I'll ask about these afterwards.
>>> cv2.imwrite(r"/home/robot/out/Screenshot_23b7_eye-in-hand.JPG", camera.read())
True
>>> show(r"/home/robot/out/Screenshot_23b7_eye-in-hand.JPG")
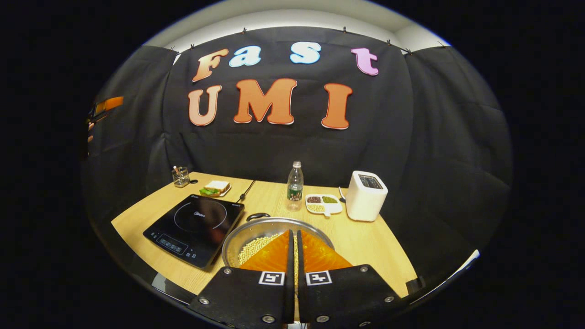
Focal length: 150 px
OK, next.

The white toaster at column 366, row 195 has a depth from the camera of 17.5 inches.
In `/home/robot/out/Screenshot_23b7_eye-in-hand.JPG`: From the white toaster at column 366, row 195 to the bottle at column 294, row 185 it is 9.9 inches.
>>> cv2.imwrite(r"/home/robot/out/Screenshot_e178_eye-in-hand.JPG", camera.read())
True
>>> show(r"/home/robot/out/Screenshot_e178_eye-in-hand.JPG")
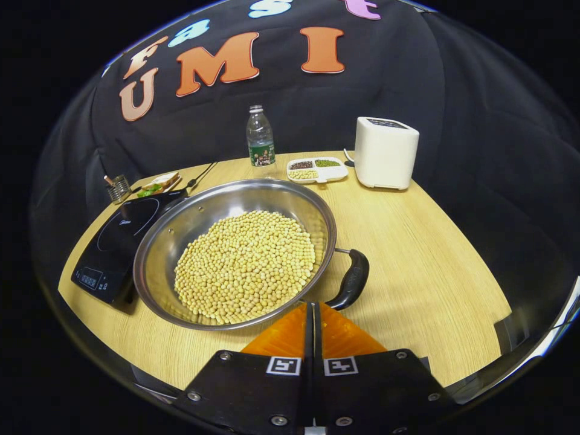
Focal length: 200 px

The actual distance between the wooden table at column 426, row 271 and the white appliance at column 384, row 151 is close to 10.3 inches.
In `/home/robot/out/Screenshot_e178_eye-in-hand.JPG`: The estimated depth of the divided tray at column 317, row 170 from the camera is 18.0 inches.
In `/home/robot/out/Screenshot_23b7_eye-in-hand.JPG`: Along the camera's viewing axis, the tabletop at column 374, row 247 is 13.6 inches out.
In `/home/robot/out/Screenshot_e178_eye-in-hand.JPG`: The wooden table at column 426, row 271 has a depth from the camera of 8.0 inches.
